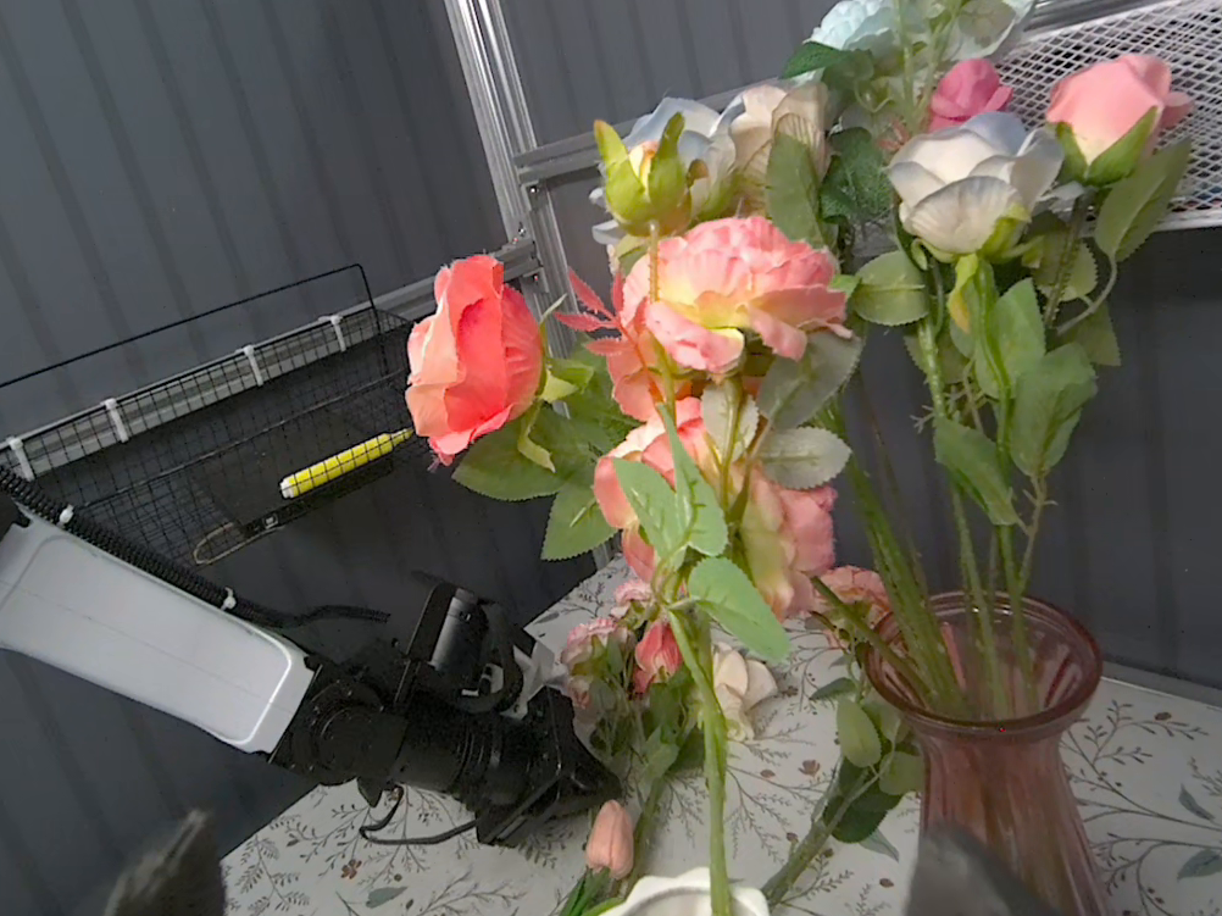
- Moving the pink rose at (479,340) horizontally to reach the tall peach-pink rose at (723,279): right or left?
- Right.
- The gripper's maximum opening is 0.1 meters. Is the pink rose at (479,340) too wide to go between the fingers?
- No.
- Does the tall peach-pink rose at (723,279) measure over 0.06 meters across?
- No.
